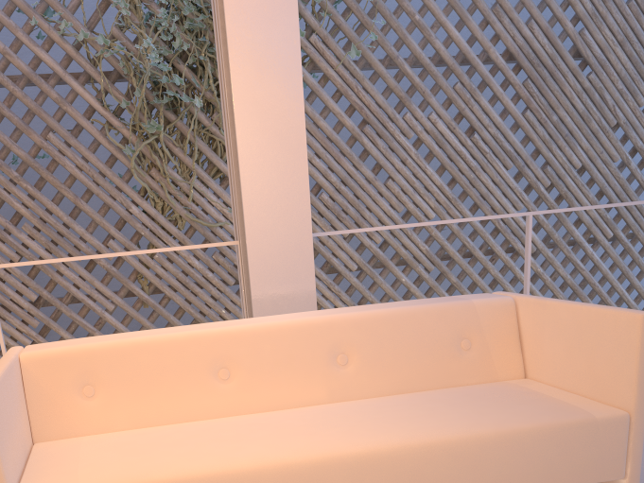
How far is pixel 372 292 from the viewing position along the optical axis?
3.71 metres

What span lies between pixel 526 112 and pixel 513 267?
2.06 feet

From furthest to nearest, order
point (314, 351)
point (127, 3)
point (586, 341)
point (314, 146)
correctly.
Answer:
1. point (314, 146)
2. point (127, 3)
3. point (314, 351)
4. point (586, 341)

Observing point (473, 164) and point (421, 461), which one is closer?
point (421, 461)

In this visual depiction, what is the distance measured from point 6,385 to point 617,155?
137 inches

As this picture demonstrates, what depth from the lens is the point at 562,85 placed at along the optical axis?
3959mm

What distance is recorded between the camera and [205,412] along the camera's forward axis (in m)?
1.38

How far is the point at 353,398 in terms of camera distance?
4.75 ft

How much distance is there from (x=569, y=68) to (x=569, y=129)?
0.78ft

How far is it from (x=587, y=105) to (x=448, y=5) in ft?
2.53

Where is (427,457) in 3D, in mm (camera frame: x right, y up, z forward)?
(160, -302, 1136)

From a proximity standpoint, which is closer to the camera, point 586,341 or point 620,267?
point 586,341

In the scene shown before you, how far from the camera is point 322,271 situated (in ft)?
11.7

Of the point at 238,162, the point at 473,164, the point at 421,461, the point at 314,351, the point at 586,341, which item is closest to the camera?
the point at 421,461

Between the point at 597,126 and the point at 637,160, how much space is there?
1.59 m

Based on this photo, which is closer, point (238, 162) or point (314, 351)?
point (314, 351)

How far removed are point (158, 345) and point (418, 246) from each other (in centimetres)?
243

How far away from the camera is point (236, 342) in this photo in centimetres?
143

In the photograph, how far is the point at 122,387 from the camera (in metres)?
1.37

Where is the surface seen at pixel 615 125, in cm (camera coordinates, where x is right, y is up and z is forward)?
(134, 47, 414)

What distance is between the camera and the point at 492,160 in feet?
12.6

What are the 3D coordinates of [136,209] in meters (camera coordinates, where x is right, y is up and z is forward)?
(-0.73, 0.12, 3.28)

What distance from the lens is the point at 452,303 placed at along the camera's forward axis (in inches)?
61.1
